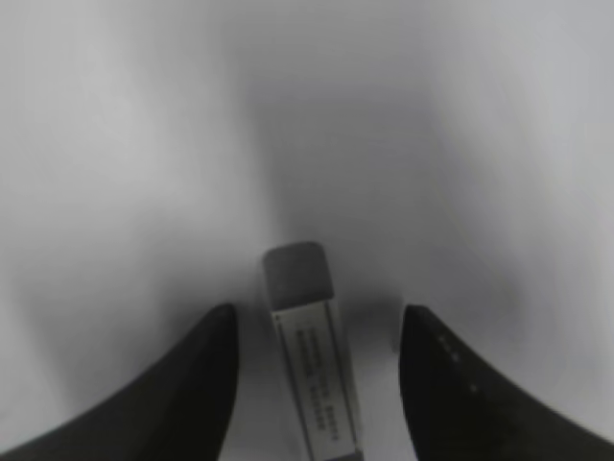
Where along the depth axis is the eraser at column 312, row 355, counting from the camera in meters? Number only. 0.12
